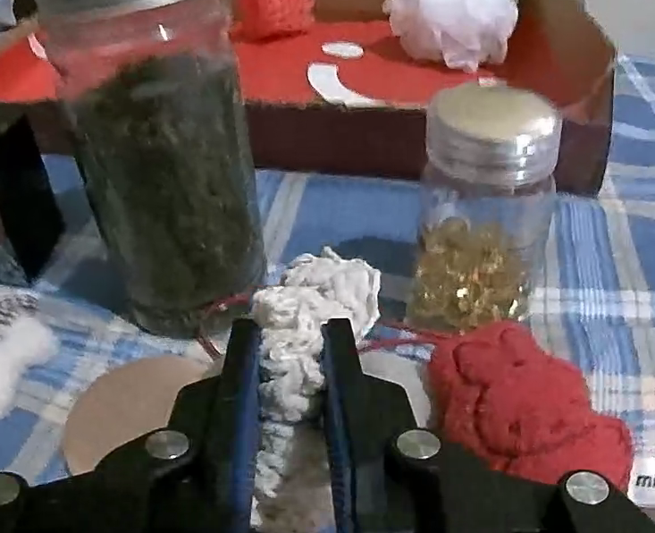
Q: the depth at the red crocheted toy at pixel (524, 409)?
A: 129 millimetres
Q: In this picture, how far from the camera is the white pouf at pixel (457, 11)?
A: 337 millimetres
Q: distance camera the surface at (370, 180)
A: 256 millimetres
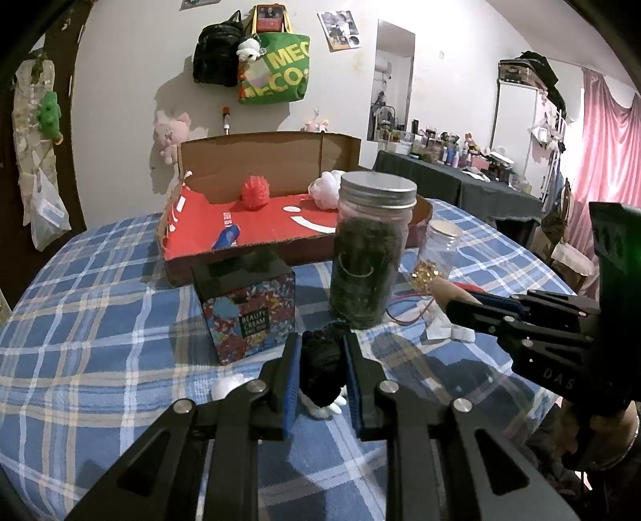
Q: the depth at the red pompom at pixel (254, 191)?
A: 391 millimetres
Q: In this picture, how far from the camera is the black fuzzy toy at pixel (321, 368)?
A: 103 millimetres
Q: distance camera the surface at (489, 140)
A: 1557 millimetres
